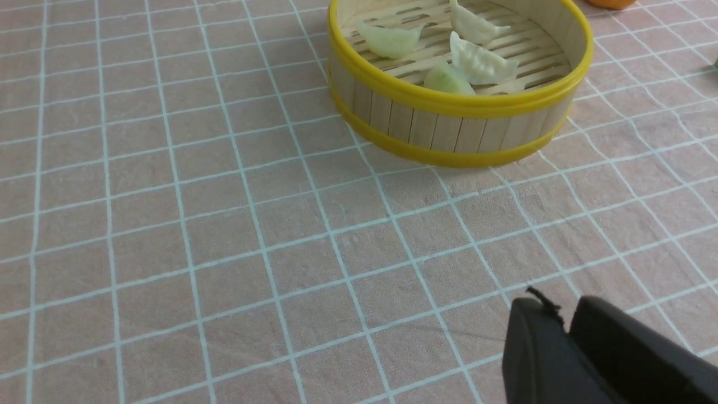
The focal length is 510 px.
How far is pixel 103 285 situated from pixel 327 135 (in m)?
0.198

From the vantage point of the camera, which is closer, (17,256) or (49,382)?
(49,382)

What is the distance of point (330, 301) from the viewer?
326mm

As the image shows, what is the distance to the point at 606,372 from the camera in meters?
0.097

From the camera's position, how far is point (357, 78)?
38.3cm

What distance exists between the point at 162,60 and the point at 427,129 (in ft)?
0.845

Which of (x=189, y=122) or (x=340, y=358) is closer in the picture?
(x=340, y=358)

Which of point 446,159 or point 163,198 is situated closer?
point 163,198

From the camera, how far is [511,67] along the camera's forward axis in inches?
16.65

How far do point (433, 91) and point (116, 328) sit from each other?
256 millimetres

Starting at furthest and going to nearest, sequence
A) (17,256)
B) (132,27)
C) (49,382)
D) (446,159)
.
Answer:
1. (132,27)
2. (446,159)
3. (17,256)
4. (49,382)

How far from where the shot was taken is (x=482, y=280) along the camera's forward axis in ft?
1.120

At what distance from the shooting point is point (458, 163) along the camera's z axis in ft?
1.308

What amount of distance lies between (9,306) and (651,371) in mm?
349

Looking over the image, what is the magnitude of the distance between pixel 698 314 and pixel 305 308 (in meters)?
0.259

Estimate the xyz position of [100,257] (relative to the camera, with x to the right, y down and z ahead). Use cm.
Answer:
(-17.2, 3.3, 33.6)

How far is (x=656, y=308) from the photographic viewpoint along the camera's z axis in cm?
33.7

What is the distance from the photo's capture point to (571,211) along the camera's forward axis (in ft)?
1.257

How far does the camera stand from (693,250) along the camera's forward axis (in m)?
0.368

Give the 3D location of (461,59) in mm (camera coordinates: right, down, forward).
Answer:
(82, -122, 415)

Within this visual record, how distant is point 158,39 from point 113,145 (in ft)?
0.460

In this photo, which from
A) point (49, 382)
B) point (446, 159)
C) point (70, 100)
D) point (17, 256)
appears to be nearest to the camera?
point (49, 382)

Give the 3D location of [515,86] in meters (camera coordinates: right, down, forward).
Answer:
(0.129, -0.102, 0.425)
